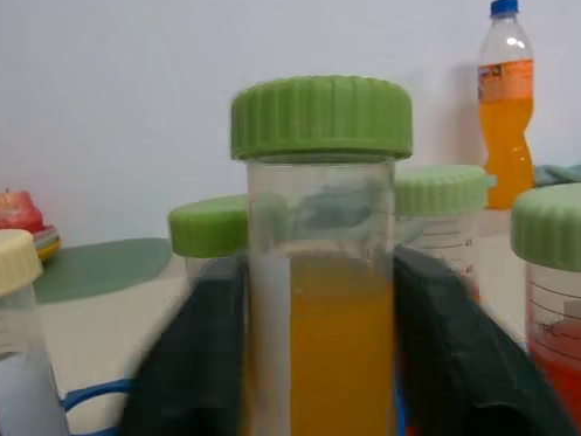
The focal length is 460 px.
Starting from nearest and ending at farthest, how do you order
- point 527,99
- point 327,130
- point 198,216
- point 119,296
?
point 327,130, point 198,216, point 119,296, point 527,99

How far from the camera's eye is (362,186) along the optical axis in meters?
0.086

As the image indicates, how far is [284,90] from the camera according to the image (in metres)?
0.080

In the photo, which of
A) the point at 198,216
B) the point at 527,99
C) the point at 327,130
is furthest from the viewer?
the point at 527,99

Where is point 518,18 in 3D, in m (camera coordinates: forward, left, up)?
(0.629, -0.304, 0.267)

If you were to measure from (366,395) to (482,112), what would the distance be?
576 mm

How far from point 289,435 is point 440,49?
0.635m

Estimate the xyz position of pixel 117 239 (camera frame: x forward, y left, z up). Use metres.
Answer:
(0.633, 0.239, -0.029)

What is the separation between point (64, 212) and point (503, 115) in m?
0.576

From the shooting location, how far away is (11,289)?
13.2 centimetres

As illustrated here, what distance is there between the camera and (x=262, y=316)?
0.092 metres

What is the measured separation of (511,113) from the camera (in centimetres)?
57.0

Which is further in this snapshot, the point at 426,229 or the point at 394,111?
the point at 426,229

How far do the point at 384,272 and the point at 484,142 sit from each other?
2.098ft

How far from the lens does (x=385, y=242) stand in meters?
0.091

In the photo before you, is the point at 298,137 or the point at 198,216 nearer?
the point at 298,137

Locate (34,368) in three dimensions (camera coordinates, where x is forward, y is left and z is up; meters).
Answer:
(0.141, 0.080, -0.047)

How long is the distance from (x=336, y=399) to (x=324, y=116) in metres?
0.052

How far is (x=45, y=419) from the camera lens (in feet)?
0.470

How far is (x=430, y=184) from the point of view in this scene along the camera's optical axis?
15.0cm

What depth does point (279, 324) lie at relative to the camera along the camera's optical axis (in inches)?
3.49

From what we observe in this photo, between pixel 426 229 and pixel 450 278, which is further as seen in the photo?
pixel 426 229

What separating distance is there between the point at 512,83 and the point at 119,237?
0.538 metres
